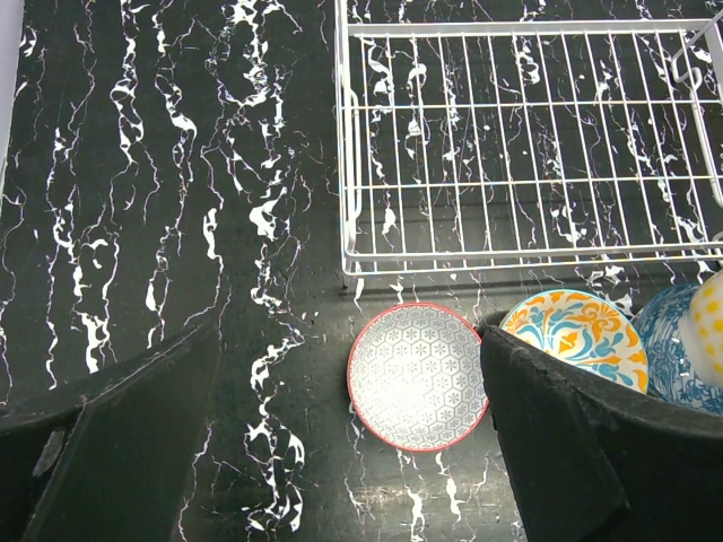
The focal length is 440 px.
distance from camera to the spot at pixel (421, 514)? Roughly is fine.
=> About 382 mm
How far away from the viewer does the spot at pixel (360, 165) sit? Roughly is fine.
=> About 457 mm
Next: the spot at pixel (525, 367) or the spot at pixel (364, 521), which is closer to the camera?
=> The spot at pixel (525, 367)
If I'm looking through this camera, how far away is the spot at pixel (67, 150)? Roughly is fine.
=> About 448 mm
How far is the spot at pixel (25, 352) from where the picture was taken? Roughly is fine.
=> About 399 mm
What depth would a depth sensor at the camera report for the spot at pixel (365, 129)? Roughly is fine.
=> About 470 mm
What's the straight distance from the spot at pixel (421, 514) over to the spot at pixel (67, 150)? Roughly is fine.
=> About 491 mm
